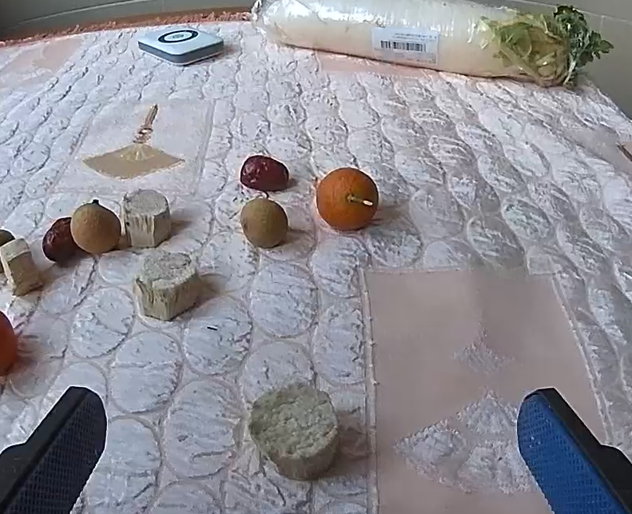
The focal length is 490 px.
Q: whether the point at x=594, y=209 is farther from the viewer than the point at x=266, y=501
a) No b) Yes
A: b
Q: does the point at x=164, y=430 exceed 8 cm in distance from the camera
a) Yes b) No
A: a
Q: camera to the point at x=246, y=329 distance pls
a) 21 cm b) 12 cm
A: a
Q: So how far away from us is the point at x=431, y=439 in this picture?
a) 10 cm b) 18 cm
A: b
